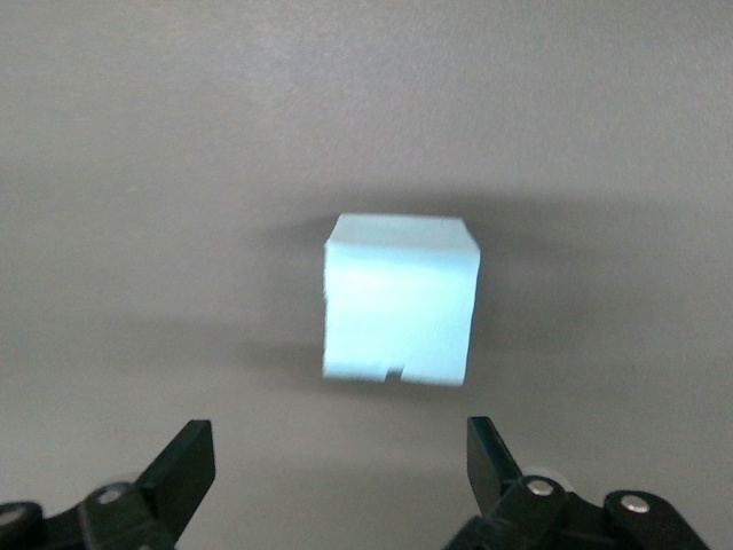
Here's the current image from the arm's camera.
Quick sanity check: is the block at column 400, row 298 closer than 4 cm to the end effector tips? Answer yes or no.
No.

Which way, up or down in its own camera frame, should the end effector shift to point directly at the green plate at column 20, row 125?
Green plate not visible.

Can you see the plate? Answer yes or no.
No.

